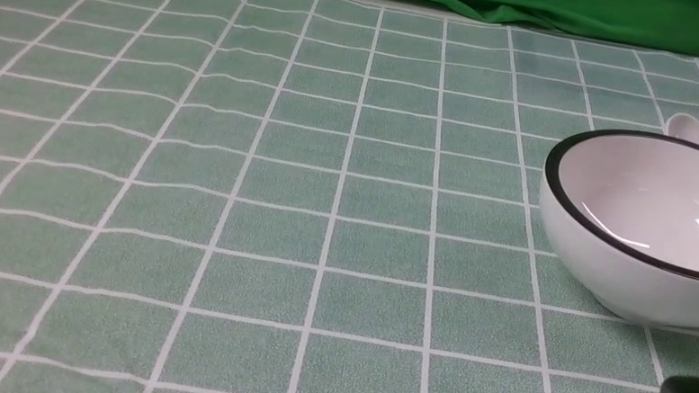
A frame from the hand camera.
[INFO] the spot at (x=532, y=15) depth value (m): 0.630
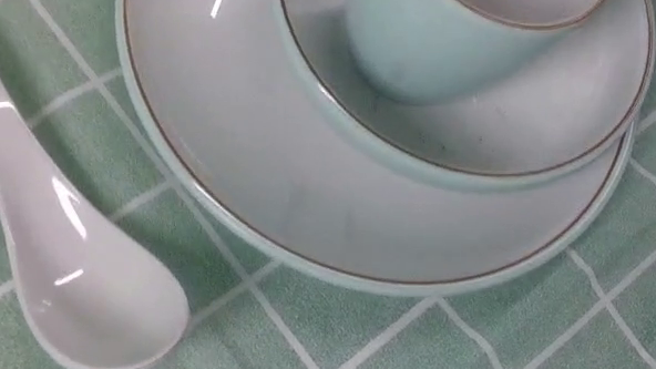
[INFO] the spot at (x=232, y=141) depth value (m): 0.324
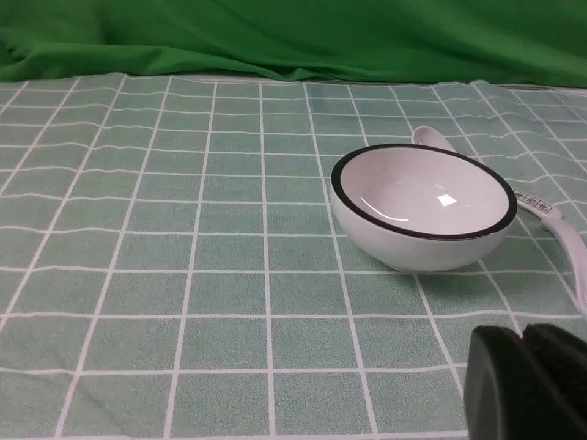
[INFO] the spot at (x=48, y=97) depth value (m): 0.551
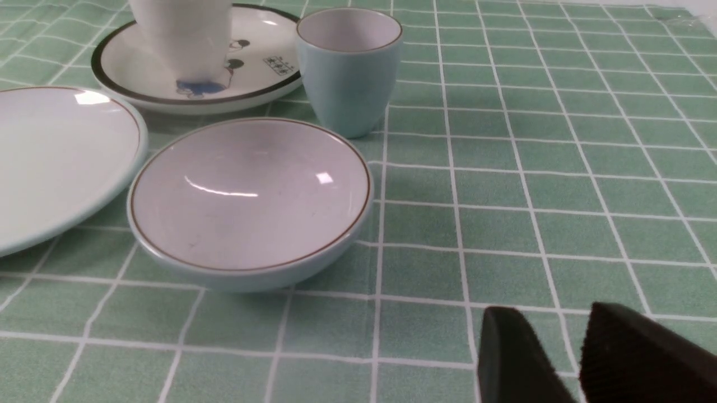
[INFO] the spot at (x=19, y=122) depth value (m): 0.377
